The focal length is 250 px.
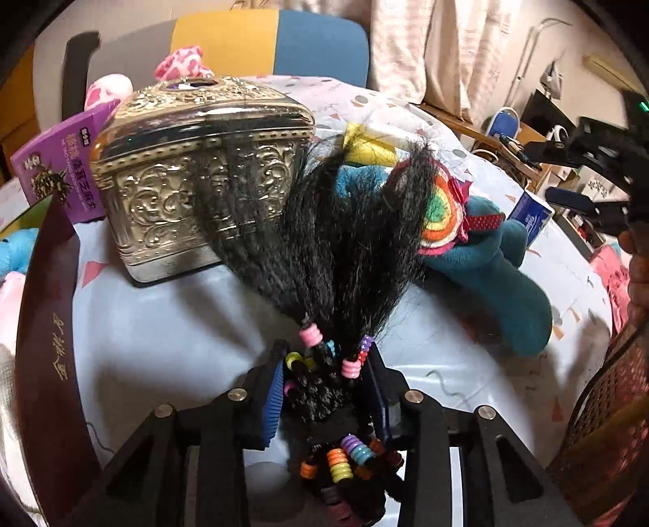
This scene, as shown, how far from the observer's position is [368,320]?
9.2 centimetres

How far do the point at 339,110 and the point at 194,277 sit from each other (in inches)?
16.99

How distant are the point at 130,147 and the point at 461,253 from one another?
18.9 centimetres

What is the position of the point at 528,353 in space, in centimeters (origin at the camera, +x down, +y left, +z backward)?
(4.7, -13.7, -11.8)

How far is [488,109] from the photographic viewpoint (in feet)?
3.174

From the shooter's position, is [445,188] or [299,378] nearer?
[299,378]

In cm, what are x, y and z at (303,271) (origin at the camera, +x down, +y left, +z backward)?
(-0.4, 0.7, -9.2)

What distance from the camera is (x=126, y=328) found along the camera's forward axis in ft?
0.373

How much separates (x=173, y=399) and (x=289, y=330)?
0.248 ft

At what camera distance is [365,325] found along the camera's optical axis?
92mm

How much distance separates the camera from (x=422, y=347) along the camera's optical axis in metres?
0.144

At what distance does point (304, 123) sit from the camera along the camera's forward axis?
11.0 cm

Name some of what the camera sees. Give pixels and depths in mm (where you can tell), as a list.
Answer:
- rainbow disc (439, 217): 127 mm
- gold box (194, 183): 100 mm
- purple box (60, 170)
- hair (338, 257): 95 mm

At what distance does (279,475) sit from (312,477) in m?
0.026

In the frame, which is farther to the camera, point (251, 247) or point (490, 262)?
point (490, 262)

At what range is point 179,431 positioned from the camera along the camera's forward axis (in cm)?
6.1

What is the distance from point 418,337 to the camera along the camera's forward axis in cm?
14.8

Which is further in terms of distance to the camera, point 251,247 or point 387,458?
point 251,247
